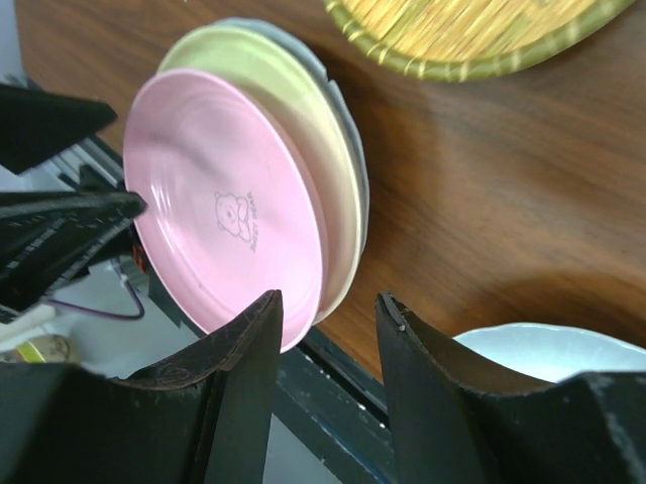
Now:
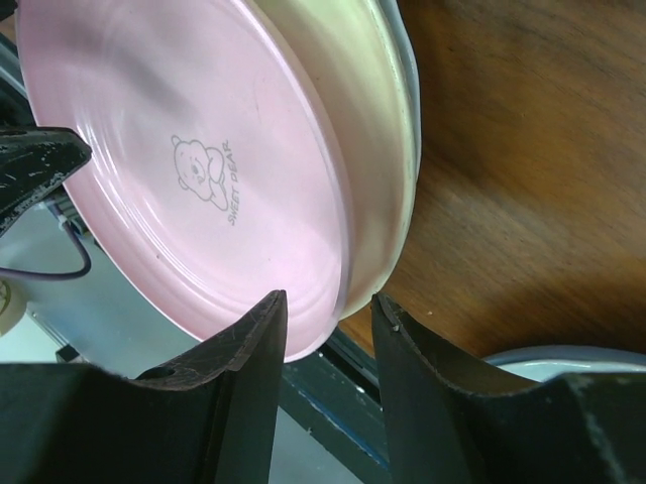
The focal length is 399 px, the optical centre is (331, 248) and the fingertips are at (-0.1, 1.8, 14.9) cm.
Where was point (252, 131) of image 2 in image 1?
[266, 183]
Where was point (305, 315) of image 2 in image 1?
[296, 319]
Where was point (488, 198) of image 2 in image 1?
[430, 223]
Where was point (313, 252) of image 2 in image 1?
[305, 267]
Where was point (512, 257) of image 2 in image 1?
[454, 267]
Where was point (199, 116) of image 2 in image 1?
[232, 177]
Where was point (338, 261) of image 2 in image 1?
[322, 266]
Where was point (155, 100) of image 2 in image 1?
[205, 169]
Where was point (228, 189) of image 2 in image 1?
[251, 225]
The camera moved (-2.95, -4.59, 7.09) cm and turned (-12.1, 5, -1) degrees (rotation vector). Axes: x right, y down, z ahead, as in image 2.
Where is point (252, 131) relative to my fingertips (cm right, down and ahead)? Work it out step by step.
Match in image 1: (266, 183)
Lens distortion: small
Corrected for the turn = (266, 183) rotated by (12.1, -5, 1) degrees = (226, 88)
Shift in y = 88 − 131 = -43 px
Pixels from centre = 88 − 248 = -160 px
Depth = (focal length × move down − pixels from centre × move ahead) / shift = (399 × (-4.59) − (-160) × 7.09) / (-43) = (-1831.41 − (-1134.4)) / (-43) = -697.01 / (-43) = 16.2 cm
Right of the camera = (x − centre x) × depth / focal length = (252 − 331) × 16.2 / 399 = -3.2 cm
Down from the camera = (y − centre y) × depth / focal length = (131 − 248) × 16.2 / 399 = -4.8 cm
Offset = (right, down, depth) − fingertips = (-3.2, -4.8, 16.2) − (-0.1, 1.8, 14.9) = (-3.1, -6.6, 1.3) cm
Between the fingers? no
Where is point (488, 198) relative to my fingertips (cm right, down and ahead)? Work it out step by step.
Match in image 1: (430, 223)
Lens distortion: small
Corrected for the turn = (430, 223) rotated by (12.1, -5, 1) degrees = (398, 139)
Shift in x = 398 − 488 = -90 px
Pixels from centre = 398 − 331 = 67 px
Depth = (focal length × move right − pixels from centre × move ahead) / shift = (399 × (-2.95) − 67 × 7.09) / (-90) = (-1177.05 − 475.03) / (-90) = -1652.08 / (-90) = 18.4 cm
Right of the camera = (x − centre x) × depth / focal length = (488 − 331) × 18.4 / 399 = 7.2 cm
Down from the camera = (y − centre y) × depth / focal length = (198 − 248) × 18.4 / 399 = -2.3 cm
Offset = (right, down, depth) − fingertips = (7.2, -2.3, 18.4) − (-0.1, 1.8, 14.9) = (7.3, -4.1, 3.5) cm
Between the fingers? no
